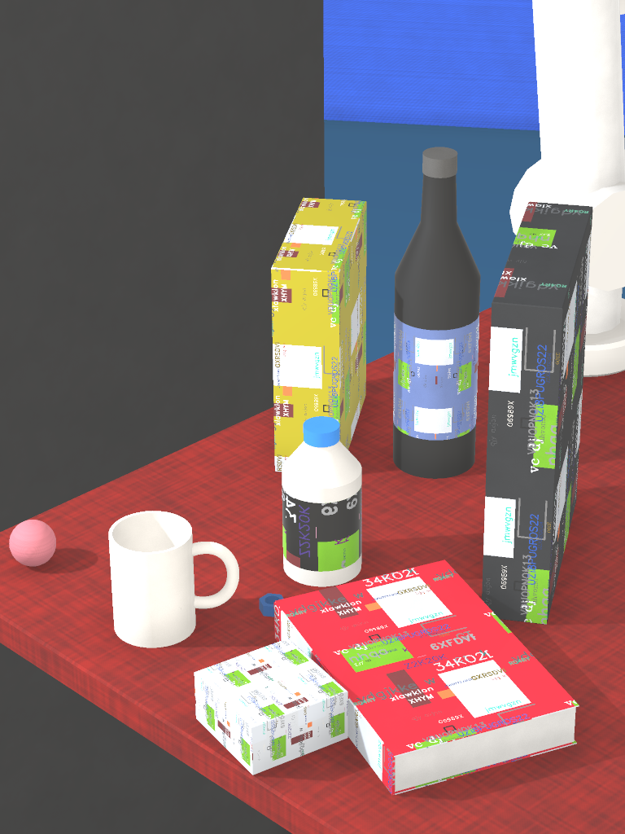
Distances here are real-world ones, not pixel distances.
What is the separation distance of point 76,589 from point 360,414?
39.3 centimetres

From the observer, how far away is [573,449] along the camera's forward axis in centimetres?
185.5

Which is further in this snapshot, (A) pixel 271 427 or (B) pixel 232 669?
(A) pixel 271 427

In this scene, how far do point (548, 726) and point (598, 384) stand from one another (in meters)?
0.60

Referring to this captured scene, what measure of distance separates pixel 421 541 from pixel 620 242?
408mm

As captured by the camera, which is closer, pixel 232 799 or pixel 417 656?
pixel 417 656

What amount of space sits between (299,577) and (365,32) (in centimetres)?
356.6

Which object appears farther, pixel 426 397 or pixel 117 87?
pixel 117 87

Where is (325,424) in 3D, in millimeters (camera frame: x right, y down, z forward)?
(10, 6, 1788)

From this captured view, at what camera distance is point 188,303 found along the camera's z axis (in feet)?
8.02

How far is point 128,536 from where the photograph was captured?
176.1 cm

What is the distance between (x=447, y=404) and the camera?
194.6 centimetres

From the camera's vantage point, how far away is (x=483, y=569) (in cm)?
175.7

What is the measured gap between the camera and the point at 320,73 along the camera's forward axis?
97.25 inches

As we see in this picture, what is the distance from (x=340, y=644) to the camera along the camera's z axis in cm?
168.4

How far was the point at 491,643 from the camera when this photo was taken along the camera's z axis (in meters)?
1.68

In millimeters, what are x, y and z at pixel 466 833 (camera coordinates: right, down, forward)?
(109, 294, 1536)
